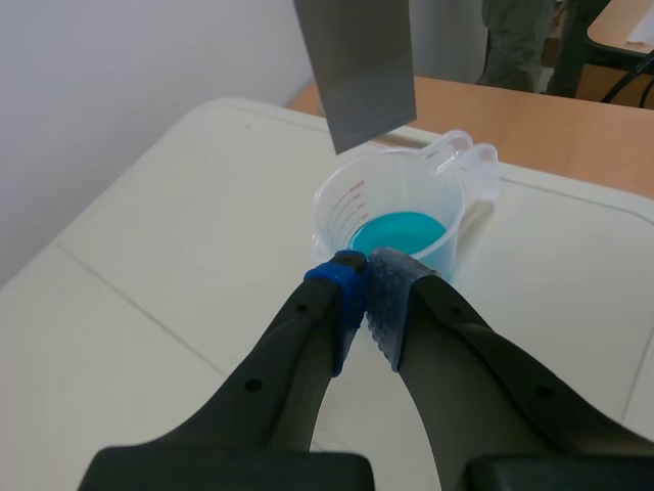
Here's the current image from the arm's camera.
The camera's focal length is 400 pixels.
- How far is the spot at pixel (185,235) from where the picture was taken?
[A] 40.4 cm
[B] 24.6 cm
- A
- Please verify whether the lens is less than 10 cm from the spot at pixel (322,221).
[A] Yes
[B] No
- B
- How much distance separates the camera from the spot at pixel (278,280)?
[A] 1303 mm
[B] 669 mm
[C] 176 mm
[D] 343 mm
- D
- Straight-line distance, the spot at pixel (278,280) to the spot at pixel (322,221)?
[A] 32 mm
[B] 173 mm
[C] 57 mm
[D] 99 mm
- D
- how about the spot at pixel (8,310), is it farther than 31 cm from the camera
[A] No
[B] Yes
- B
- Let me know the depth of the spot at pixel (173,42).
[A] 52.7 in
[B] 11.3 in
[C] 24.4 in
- C
